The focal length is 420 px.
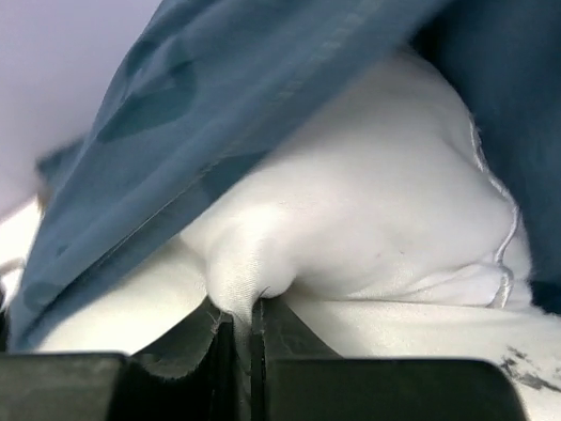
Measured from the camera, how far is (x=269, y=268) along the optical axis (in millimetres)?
122

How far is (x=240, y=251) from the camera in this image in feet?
0.403

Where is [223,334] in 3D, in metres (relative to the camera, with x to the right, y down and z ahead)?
(-0.012, 0.027, 0.089)

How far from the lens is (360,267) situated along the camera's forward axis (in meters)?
0.142

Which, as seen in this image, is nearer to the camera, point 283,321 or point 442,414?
point 442,414

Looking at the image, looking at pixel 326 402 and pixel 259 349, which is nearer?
pixel 326 402

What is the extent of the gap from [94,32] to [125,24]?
4.3 centimetres

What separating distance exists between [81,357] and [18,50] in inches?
24.70

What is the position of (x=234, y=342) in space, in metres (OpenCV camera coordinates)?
(-0.010, 0.030, 0.094)

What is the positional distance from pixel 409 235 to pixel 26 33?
57.3cm

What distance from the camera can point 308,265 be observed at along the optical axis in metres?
0.135

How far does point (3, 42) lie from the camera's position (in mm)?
516

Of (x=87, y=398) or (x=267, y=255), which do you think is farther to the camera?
(x=267, y=255)

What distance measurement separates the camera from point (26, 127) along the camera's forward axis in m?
0.576

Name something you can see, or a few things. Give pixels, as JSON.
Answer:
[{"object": "lifted pillowcase", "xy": [242, 73]}]

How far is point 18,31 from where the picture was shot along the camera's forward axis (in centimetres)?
51.9

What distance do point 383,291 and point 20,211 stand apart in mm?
651

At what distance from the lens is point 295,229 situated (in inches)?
5.26
